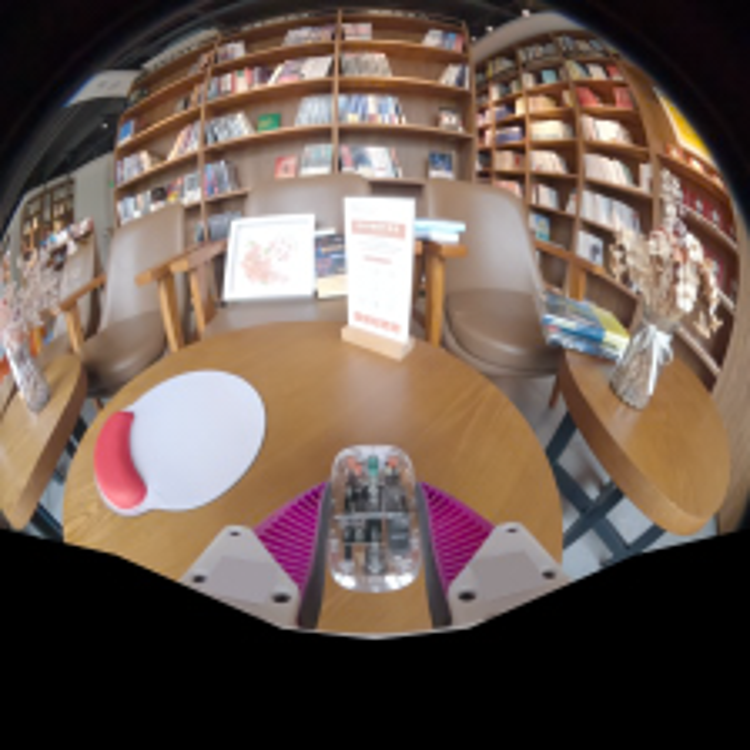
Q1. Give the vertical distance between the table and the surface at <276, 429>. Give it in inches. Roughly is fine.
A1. 0

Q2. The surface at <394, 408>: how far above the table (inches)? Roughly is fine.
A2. 0

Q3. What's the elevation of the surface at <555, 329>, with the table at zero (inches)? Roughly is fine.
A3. 1

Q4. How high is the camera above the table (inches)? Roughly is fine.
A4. 9

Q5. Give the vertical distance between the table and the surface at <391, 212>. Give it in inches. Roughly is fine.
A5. 8

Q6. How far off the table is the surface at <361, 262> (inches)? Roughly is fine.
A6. 5

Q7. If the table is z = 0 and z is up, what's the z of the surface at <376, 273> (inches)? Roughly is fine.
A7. 4

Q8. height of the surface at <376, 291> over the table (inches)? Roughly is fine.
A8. 3

